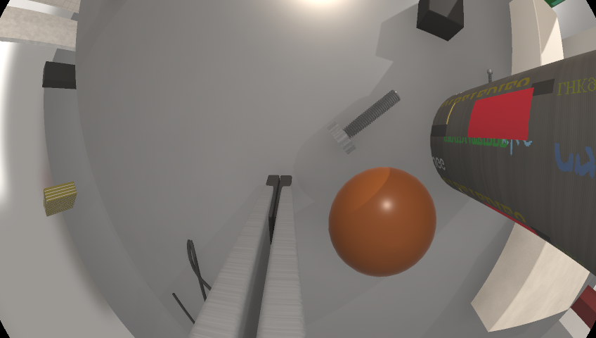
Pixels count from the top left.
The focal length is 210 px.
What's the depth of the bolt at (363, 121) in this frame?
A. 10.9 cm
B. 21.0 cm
A. 10.9 cm
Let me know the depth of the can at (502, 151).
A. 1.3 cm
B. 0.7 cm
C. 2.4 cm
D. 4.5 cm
D. 4.5 cm
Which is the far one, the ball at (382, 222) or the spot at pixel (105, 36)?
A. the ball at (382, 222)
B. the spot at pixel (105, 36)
B. the spot at pixel (105, 36)
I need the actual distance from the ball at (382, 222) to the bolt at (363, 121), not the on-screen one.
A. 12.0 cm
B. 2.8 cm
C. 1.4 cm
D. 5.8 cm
D. 5.8 cm
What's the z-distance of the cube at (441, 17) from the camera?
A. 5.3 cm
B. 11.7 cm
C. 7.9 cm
C. 7.9 cm
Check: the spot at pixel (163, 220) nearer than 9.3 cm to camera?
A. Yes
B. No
B. No
